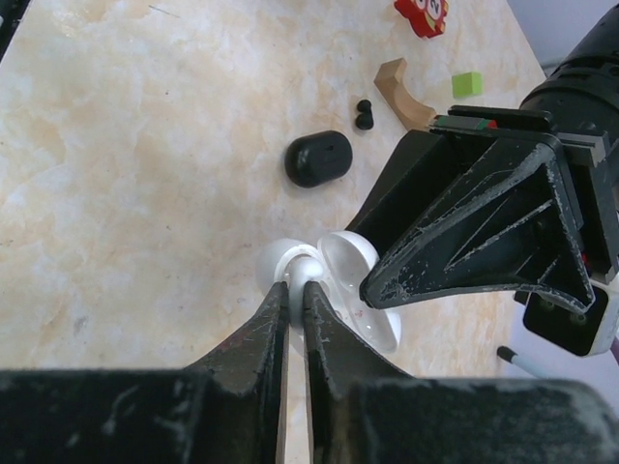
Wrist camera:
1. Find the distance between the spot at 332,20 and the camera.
about 35.8 centimeters
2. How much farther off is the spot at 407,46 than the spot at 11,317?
about 23.2 centimeters
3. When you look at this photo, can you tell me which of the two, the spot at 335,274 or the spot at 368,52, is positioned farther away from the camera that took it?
the spot at 368,52
